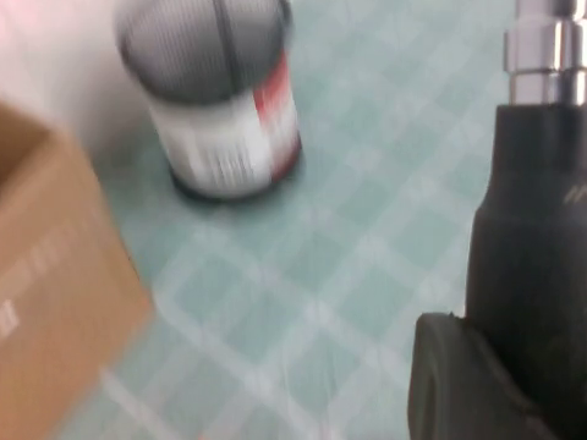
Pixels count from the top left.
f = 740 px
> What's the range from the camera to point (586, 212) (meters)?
It's 0.103 m away.
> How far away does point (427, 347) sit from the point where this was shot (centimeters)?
Point (427, 347) sits about 10.4 cm away.
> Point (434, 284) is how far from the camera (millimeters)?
400 mm or so.
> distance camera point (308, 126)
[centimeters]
Depth: 47.0 cm.
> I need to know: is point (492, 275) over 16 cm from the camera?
Nope.
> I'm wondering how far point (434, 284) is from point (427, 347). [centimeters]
Best guess: 30.3 cm.
